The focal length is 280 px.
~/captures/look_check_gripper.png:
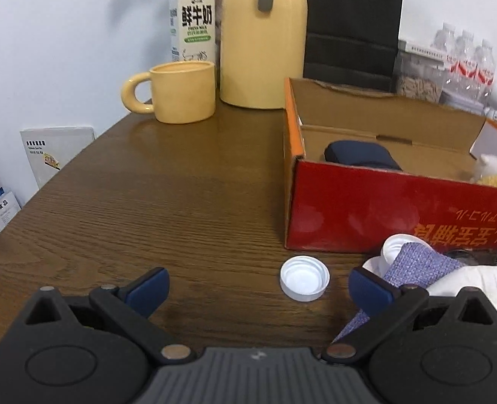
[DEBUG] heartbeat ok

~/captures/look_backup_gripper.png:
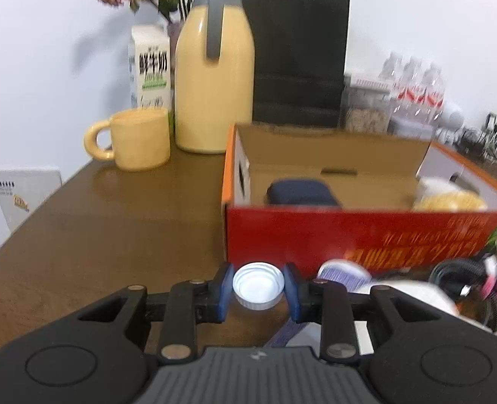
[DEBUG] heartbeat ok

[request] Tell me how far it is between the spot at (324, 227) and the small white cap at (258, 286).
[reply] 7.8 cm
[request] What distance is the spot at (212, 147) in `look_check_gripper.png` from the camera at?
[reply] 32.2 cm
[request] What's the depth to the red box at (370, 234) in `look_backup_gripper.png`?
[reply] 19.2 cm
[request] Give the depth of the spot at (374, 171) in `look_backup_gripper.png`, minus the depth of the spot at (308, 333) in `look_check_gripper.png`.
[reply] 27.2 cm
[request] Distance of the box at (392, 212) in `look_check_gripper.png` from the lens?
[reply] 16.0 cm
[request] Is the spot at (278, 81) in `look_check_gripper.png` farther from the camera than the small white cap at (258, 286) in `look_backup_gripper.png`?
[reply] yep
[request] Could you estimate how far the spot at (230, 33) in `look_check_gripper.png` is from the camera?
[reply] 37.4 cm
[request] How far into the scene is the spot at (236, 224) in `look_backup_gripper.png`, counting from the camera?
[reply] 18.5 cm
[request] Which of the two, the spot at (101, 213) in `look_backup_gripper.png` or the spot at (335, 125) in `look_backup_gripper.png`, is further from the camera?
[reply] the spot at (335, 125) in `look_backup_gripper.png`
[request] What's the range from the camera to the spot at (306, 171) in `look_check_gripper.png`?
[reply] 15.0 cm
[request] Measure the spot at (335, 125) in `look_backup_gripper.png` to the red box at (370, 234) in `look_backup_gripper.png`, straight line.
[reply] 43.7 cm
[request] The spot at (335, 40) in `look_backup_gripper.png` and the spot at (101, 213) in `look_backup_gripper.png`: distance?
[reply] 52.3 cm
